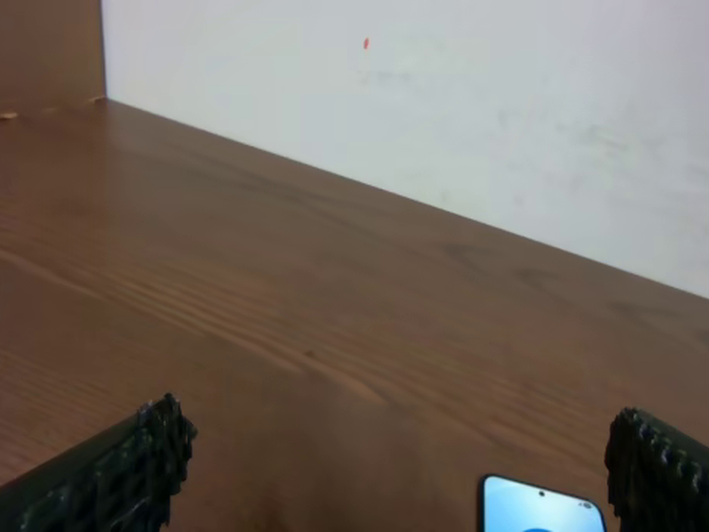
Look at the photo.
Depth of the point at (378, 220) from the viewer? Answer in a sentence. The point at (378, 220) sits about 55.2 cm away.
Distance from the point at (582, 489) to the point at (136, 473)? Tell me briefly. approx 29.5 cm
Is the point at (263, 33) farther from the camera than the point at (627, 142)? Yes
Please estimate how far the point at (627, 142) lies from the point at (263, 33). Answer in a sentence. It comes to 44.7 cm.
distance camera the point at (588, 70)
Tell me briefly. Approximately 49.4 cm.
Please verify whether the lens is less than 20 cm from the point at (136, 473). Yes
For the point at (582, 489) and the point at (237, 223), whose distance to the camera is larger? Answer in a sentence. That's the point at (237, 223).
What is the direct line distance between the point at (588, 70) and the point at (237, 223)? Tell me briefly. About 40.4 cm apart.
